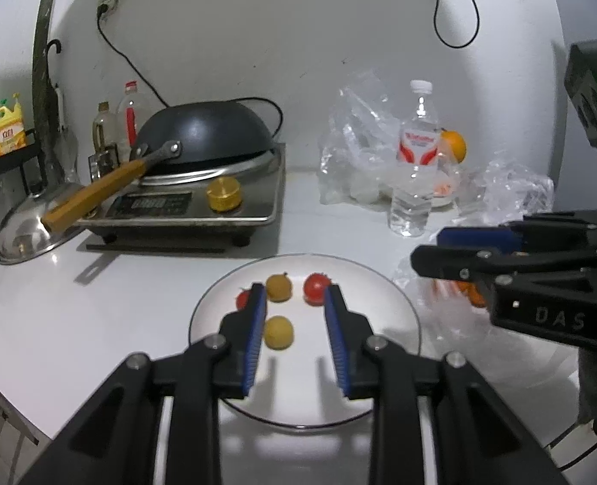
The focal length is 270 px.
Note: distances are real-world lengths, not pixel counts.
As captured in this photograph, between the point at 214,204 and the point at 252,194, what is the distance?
2.02 inches

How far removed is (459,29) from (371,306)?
797mm

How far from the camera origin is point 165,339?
7.96 inches

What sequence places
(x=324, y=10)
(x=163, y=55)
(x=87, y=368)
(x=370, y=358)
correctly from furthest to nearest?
(x=163, y=55) > (x=324, y=10) > (x=87, y=368) > (x=370, y=358)

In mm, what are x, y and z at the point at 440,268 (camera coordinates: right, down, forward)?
(73, 14, 122)

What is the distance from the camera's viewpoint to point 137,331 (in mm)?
205

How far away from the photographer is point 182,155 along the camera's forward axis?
0.37 m

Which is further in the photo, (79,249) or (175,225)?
(79,249)

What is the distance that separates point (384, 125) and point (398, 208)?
0.13 metres

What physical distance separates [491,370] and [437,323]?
0.07 meters

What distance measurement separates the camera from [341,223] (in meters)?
0.41

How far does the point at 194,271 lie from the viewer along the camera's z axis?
0.29 meters

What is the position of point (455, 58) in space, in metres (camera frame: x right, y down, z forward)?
(0.448, -0.505, 0.503)

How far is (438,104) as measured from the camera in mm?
579

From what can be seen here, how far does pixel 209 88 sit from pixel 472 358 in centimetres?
75.8

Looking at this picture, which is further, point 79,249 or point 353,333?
point 79,249

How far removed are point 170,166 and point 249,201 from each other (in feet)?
0.55

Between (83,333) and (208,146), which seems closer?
(83,333)

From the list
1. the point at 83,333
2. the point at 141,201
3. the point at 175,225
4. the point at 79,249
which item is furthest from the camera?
the point at 79,249

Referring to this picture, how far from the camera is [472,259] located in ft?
0.34

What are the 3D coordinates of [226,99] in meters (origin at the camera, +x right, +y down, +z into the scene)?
(-0.189, -0.374, 0.601)

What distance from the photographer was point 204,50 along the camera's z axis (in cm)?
52.8

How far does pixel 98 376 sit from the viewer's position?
152 mm
